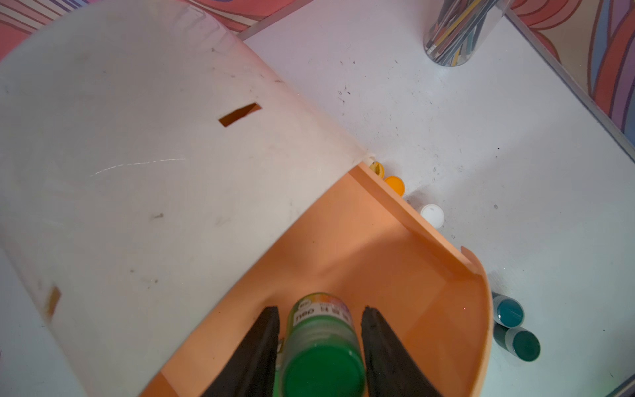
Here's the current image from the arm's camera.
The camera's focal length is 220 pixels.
[request] whats the distance to the chest located at (153, 154) from the gripper fingers
(Unit: centimetres) Digits only.
[reply] 10.2
[request] Find the left/right offset of the upright green can located at (322, 371) relative to the tips of the gripper. (Unit: centimetres) Digits only. Count left as positive.
[reply] -0.1
[request] I'd like the distance from the camera to the upright green can located at (322, 371). (Unit: centimetres) Digits only.
[reply] 7.7
